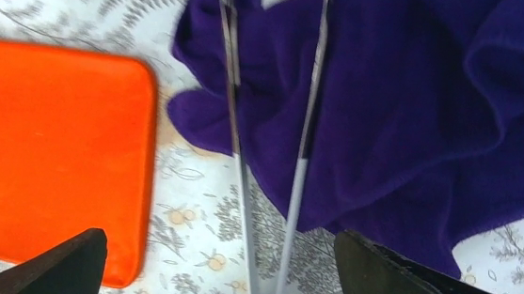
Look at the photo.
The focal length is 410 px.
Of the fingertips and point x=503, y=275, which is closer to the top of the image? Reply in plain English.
The fingertips are closer to the top edge than point x=503, y=275.
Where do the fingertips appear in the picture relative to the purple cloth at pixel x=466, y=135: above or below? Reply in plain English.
In the picture, the fingertips are below the purple cloth at pixel x=466, y=135.
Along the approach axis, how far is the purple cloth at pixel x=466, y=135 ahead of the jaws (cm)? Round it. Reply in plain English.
The remaining forward travel before the fingers are even with the purple cloth at pixel x=466, y=135 is 9 centimeters.
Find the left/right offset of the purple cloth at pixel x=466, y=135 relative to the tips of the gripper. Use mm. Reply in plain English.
For the fingers to line up with the purple cloth at pixel x=466, y=135, the hand should shift 137 millimeters to the right.
